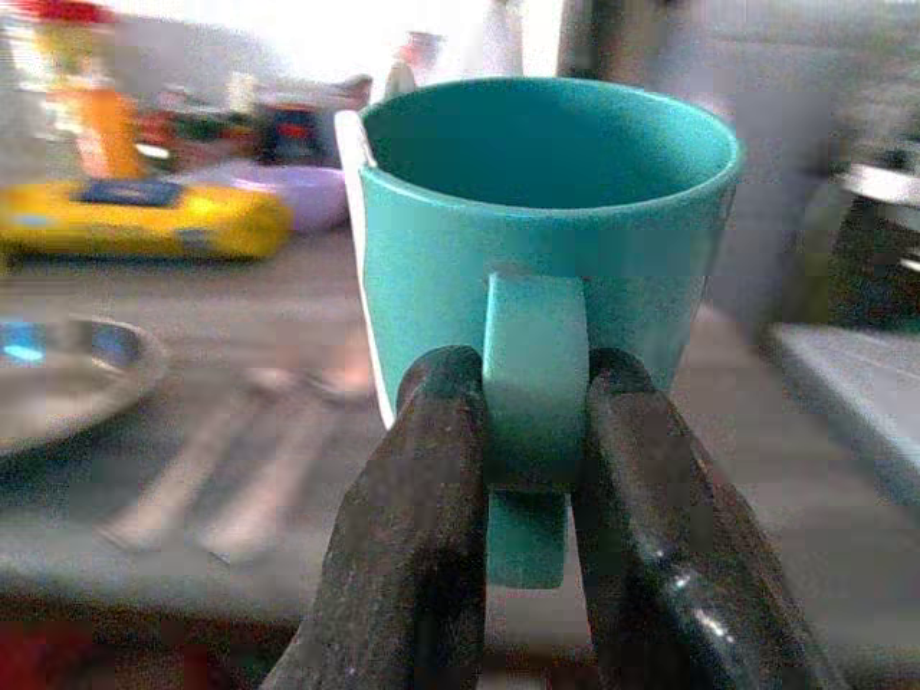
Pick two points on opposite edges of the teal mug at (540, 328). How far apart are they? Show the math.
Real size: about 7.1 cm
Endpoints: (372, 354), (698, 304)
Size in the image = sqrt((698 - 372)^2 + (354 - 304)^2) = 330 px
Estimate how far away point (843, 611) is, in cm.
21.2
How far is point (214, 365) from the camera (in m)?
0.341
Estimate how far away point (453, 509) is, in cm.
6.0
